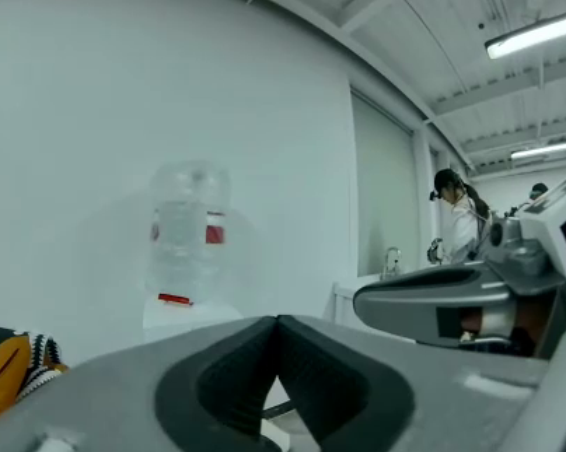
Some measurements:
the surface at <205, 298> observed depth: 0.636 metres
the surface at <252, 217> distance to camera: 1.010 metres
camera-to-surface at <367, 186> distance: 1.809 metres
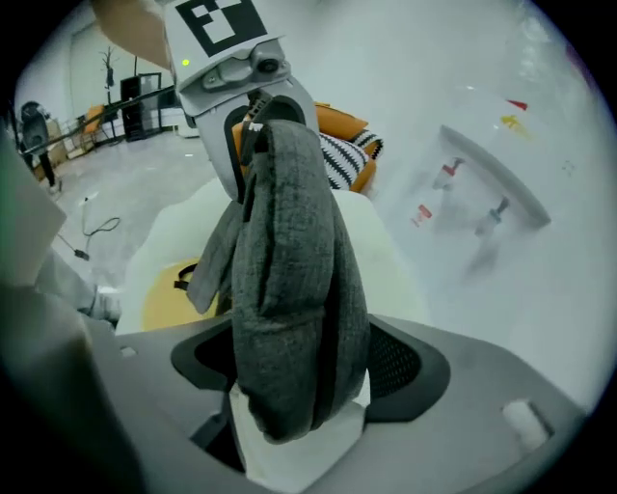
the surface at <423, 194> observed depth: 0.247 metres
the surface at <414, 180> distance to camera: 0.258 metres
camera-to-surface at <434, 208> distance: 0.232 metres
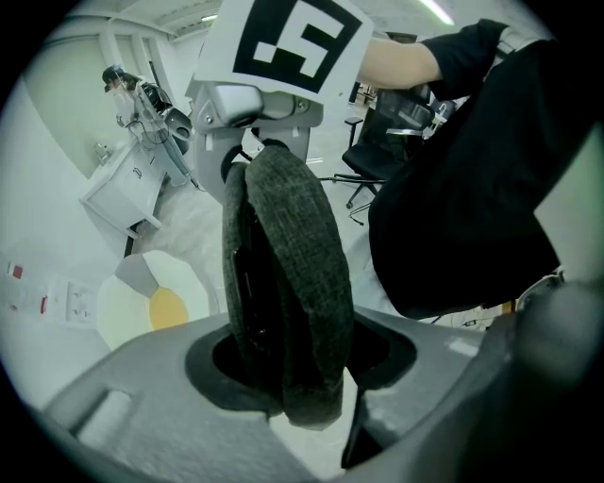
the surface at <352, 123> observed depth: 0.899 metres
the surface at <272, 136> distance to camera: 0.119 metres
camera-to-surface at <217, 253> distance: 1.096 metres
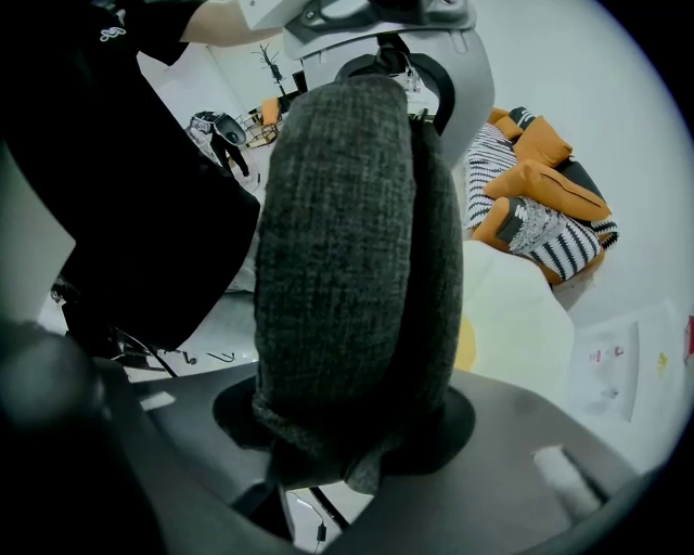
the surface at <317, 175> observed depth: 0.042 metres
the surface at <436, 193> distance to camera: 0.050 metres
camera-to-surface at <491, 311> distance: 0.545 metres
